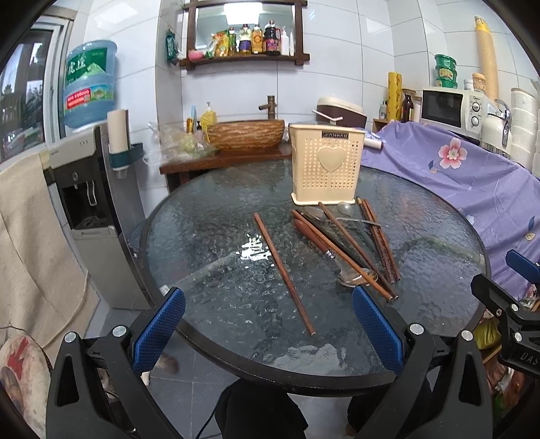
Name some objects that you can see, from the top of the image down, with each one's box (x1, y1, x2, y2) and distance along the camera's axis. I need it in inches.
1. bronze faucet: [259, 96, 277, 120], 41.0 in
2. yellow soap bottle: [200, 101, 217, 141], 41.2 in
3. brown wash basin: [208, 120, 285, 149], 32.3 in
4. beige plastic utensil holder: [289, 124, 365, 205], 14.2 in
5. brown wooden chopstick: [357, 198, 394, 283], 12.3 in
6. metal spoon: [304, 206, 382, 227], 14.9 in
7. brown wooden chopstick: [292, 209, 394, 301], 10.6 in
8. brown wooden chopstick: [254, 213, 316, 336], 9.5 in

